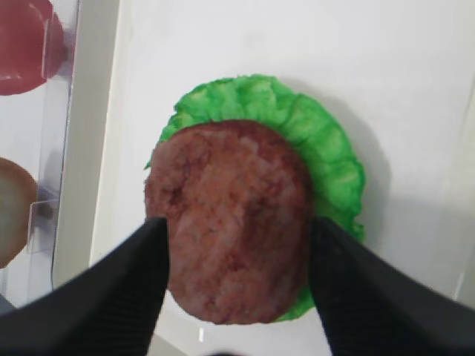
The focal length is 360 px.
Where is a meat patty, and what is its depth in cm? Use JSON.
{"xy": [228, 182], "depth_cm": 15.1}
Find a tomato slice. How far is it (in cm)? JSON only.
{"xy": [25, 18], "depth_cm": 24.6}
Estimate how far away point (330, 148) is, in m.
0.152
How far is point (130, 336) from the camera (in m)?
0.084
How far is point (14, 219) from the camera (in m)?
0.285
